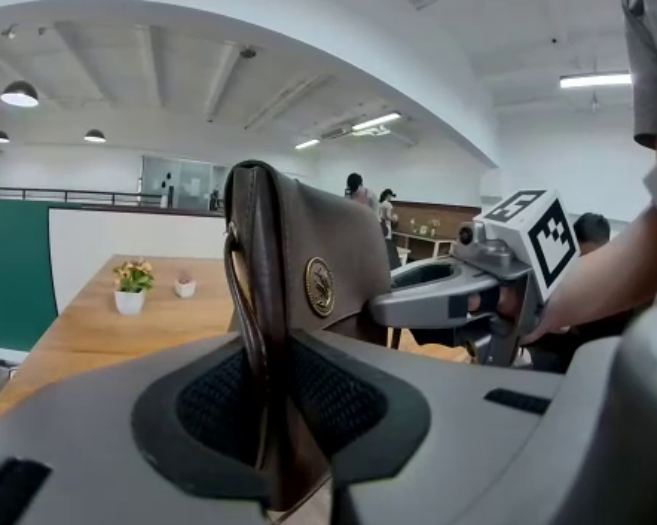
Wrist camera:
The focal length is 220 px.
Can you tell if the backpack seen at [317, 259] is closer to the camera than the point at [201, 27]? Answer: Yes
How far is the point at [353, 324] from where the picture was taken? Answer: 14.1 cm
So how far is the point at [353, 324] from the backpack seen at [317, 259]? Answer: 4.9 cm
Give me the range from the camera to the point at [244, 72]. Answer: 291.7 cm
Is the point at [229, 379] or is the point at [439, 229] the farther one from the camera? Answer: The point at [439, 229]
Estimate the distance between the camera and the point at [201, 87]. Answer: 327.5 cm
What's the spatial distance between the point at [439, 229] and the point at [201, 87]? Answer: 589.1 cm
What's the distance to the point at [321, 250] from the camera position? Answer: 12.5 cm
